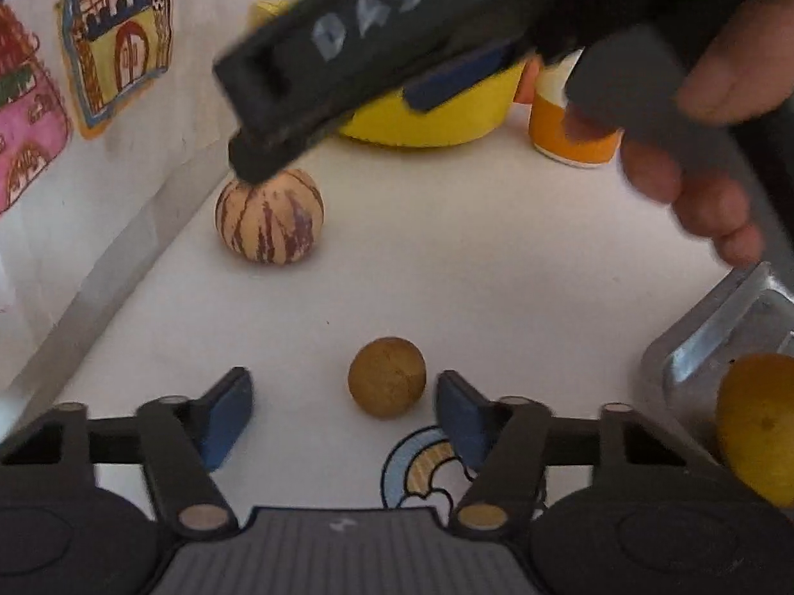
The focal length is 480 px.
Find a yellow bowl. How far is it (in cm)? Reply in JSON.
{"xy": [469, 116], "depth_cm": 29.9}
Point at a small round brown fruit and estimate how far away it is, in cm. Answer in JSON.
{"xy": [387, 370], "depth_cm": 14.9}
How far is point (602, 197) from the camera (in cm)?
29.3
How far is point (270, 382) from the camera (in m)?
0.17
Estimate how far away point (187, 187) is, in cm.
23.9
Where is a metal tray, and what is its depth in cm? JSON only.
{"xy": [750, 313], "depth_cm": 19.0}
